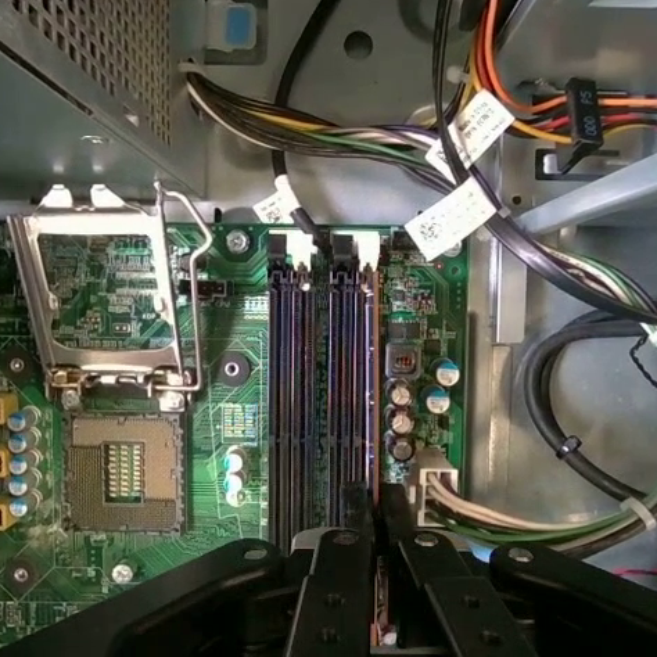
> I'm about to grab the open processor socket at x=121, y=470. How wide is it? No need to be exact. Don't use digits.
Four centimetres
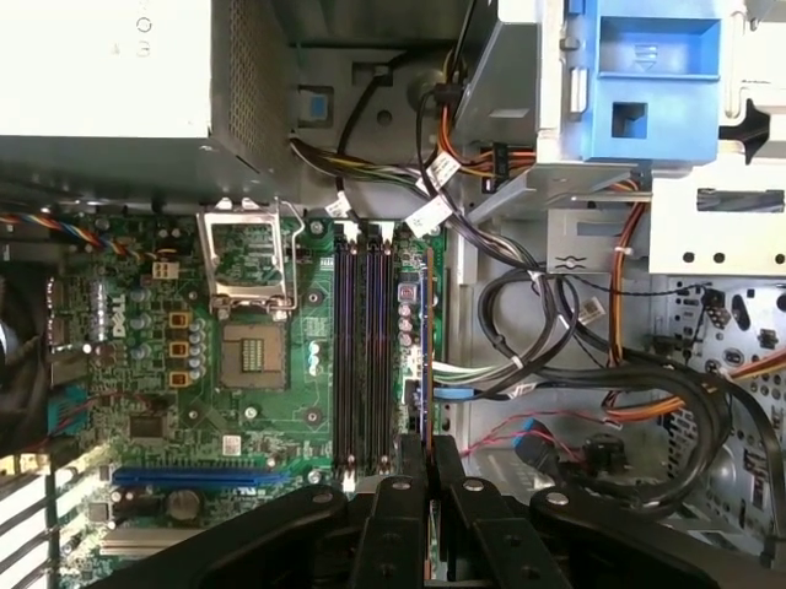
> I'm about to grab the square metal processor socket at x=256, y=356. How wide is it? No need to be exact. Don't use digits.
Four centimetres
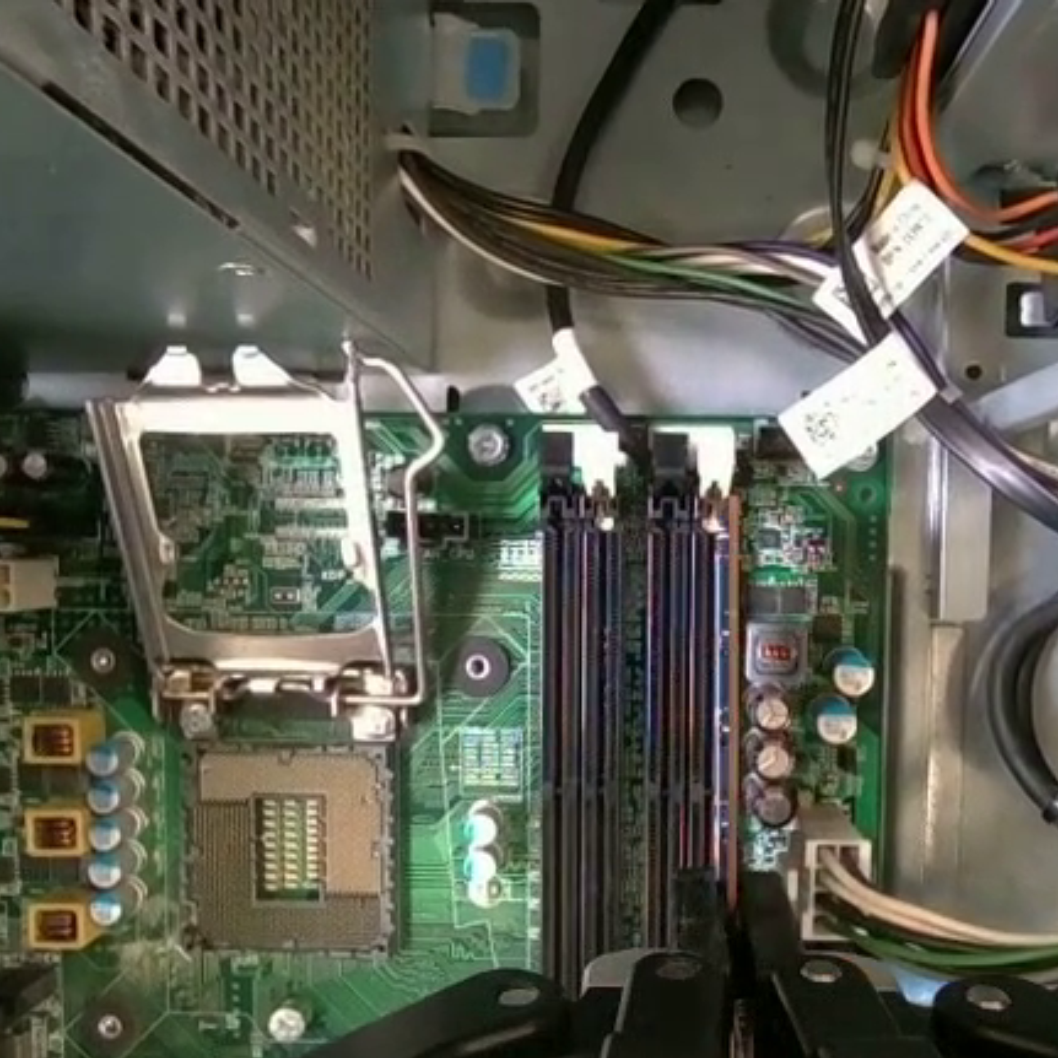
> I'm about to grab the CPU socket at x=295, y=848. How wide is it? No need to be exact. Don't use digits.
Four centimetres
